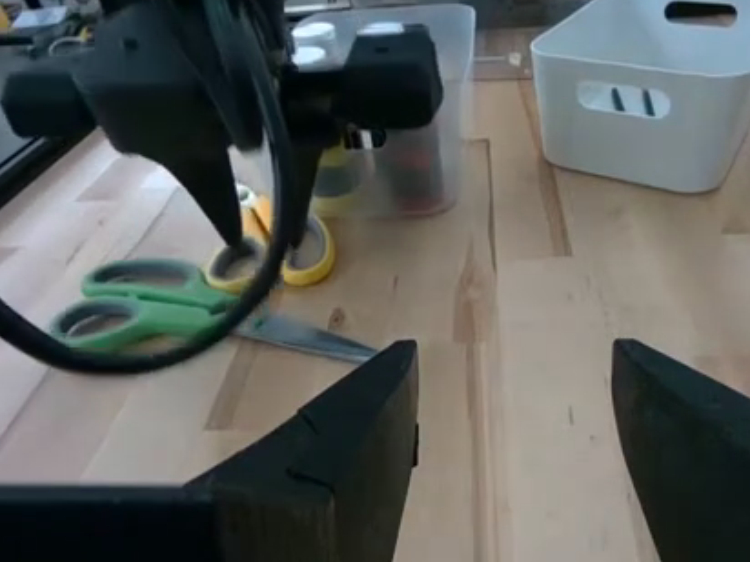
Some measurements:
Splitting the image down the middle and listing items per half, on which half's list, right or left, does the smooth white plastic bin at [587, 80] appear?
1. left
2. right
2
As the camera sees it, are both 'the gripper isn't right of the scissors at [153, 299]' and 'the scissors isn't left of the gripper' true?
1. yes
2. no
2
